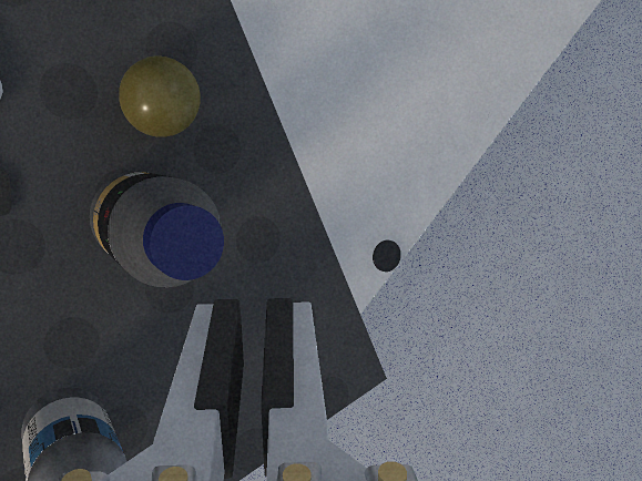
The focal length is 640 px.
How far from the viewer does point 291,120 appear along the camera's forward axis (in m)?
0.377

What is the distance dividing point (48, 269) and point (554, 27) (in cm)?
37.2

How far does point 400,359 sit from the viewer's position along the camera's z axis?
1.202 metres

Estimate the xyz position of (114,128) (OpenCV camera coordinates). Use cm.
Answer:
(-10.7, -5.9, 33.2)

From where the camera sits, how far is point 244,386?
0.387 meters

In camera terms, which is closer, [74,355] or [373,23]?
[74,355]

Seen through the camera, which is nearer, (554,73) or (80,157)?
(80,157)

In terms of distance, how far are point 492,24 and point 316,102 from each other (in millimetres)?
143

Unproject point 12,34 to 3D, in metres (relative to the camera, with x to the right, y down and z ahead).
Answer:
(-0.148, -0.099, 0.305)

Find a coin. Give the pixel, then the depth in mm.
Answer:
(386, 255), 418 mm

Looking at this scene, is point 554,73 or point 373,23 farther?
point 554,73

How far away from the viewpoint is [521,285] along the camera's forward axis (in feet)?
4.312

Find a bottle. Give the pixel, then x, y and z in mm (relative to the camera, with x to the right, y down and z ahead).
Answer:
[158, 227], at (-63, -5, 248)

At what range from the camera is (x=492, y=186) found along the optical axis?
1245 mm

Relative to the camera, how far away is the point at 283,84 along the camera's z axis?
1.220 ft

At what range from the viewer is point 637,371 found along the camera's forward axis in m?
1.517

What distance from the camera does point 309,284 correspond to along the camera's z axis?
0.397 m

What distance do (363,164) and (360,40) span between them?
75 mm

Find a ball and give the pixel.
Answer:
(159, 96)

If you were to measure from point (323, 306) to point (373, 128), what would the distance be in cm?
11.6
